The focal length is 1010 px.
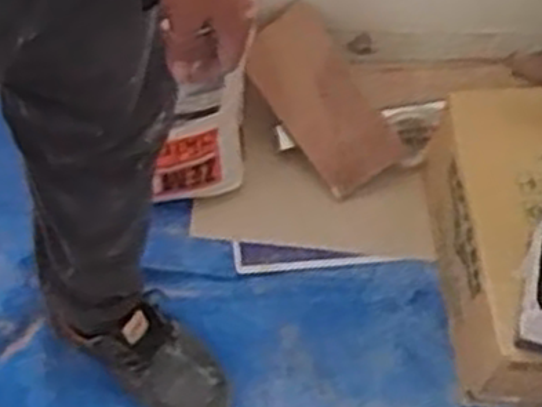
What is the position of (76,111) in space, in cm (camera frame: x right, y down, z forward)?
(-17.4, -8.3, 89.1)

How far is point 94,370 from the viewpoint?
1.441m

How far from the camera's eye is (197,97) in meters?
1.355

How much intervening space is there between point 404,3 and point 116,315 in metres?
0.592

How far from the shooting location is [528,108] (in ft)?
4.394

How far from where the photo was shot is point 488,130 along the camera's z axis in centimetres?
133.0

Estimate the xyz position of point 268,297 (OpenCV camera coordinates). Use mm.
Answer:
(-5, 135, 1487)

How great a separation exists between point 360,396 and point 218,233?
319 millimetres

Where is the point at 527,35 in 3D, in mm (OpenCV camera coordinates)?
(378, -250, 1502)

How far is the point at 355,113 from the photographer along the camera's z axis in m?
1.499

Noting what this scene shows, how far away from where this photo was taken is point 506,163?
1319mm

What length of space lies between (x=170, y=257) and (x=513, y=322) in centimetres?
52.9

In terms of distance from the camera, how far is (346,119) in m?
1.502

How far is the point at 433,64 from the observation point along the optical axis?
1603 millimetres

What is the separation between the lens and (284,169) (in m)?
1.566

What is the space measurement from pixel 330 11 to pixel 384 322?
45.3 centimetres

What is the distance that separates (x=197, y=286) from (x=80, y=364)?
0.203 meters
